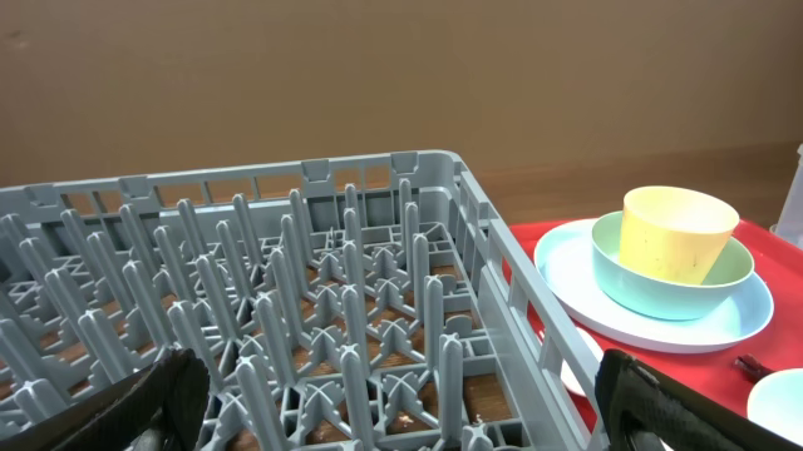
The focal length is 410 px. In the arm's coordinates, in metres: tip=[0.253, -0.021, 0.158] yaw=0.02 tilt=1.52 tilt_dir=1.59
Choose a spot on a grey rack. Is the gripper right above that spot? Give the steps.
Grey rack: at (333, 246)
Where the gripper would land: below the picture
Gap right in the picture: about -0.082 m
Gap up in the picture: about 0.305 m
Picture right, in the arm's axes = (cos(yaw), sin(yaw)) = (cos(0.02), sin(0.02)) = (1.000, 0.020)
Picture up, in the arm's axes = (-sin(yaw), cos(yaw)) = (-0.020, 1.000)
Move = gap right * picture right + gap up * picture up = -0.082 * (1.000, 0.020) + 0.305 * (-0.020, 1.000) = (-0.088, 0.303) m
Target = tip + move = (0.253, -0.021) + (-0.088, 0.303) = (0.165, 0.282) m
Distance to move = sqrt((-0.088)^2 + 0.303^2) = 0.316 m
Lined up (within 0.02 m)? 0.316 >= 0.02, so no
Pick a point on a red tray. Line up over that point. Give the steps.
Red tray: at (707, 371)
Where the gripper would land: below the picture
Gap right in the picture: about 0.211 m
Gap up in the picture: about 0.135 m
Picture right, in the arm's axes = (cos(yaw), sin(yaw)) = (cos(0.02), sin(0.02)) = (1.000, 0.020)
Picture up, in the arm's axes = (-sin(yaw), cos(yaw)) = (-0.020, 1.000)
Move = gap right * picture right + gap up * picture up = 0.211 * (1.000, 0.020) + 0.135 * (-0.020, 1.000) = (0.208, 0.139) m
Target = tip + move = (0.253, -0.021) + (0.208, 0.139) = (0.461, 0.118) m
Distance to move = sqrt(0.208^2 + 0.139^2) = 0.250 m
Already lined up (within 0.02 m)? 0.250 >= 0.02, so no
